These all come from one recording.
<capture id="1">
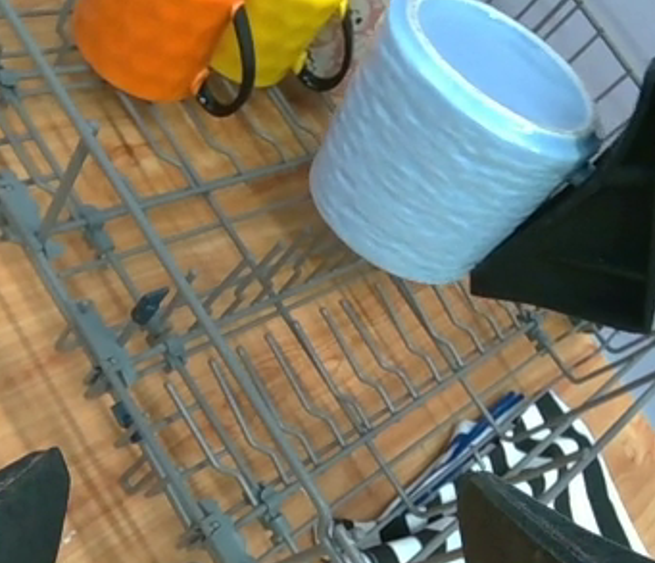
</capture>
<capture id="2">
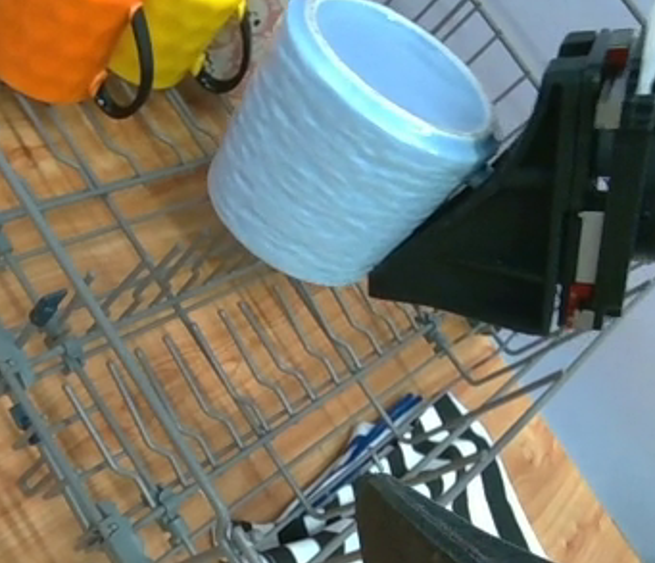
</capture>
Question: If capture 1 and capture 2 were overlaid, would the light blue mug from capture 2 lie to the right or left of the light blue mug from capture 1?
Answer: left

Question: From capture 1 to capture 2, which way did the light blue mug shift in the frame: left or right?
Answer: left

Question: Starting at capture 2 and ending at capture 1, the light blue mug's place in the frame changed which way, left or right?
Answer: right

